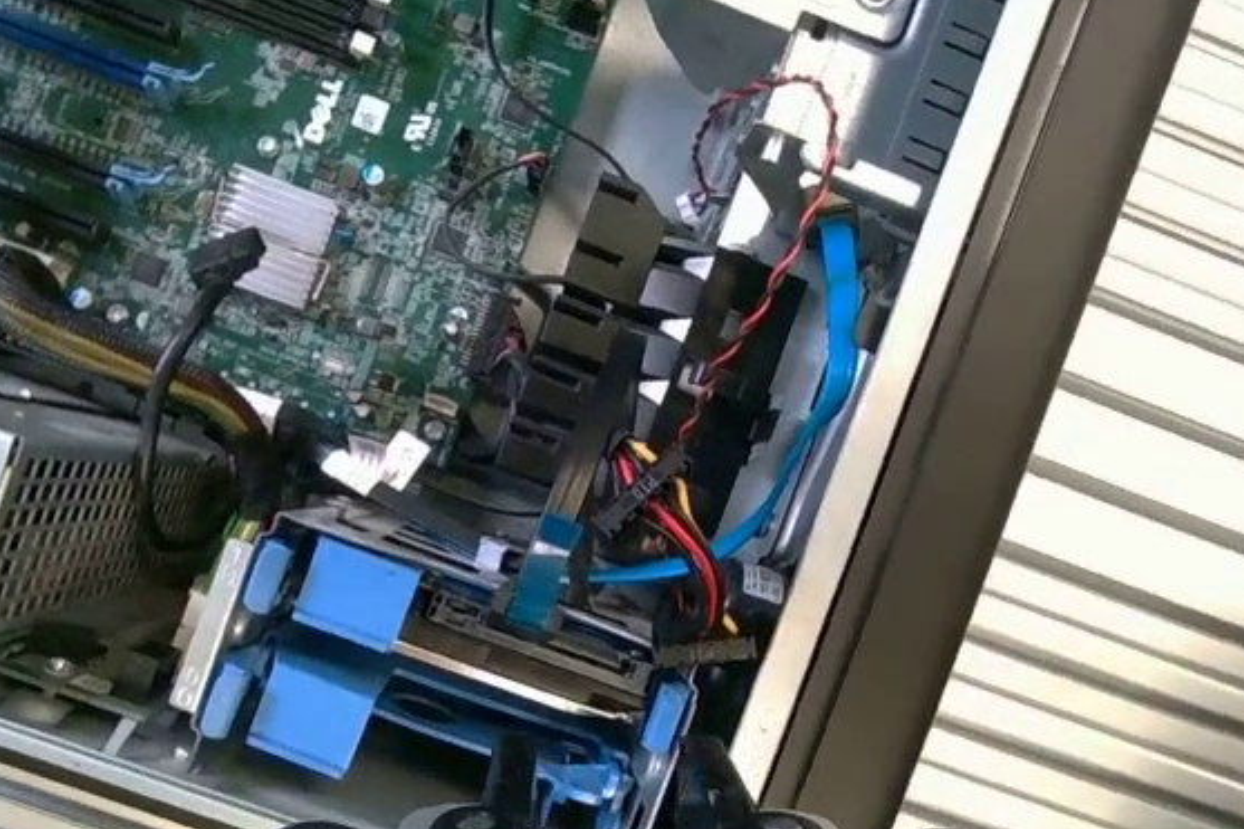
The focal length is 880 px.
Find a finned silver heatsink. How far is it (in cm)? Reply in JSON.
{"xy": [293, 217], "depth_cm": 33.9}
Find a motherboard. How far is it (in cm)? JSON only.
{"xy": [101, 124], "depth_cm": 34.3}
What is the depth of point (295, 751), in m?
0.218
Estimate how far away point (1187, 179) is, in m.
0.378
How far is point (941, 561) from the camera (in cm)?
20.9
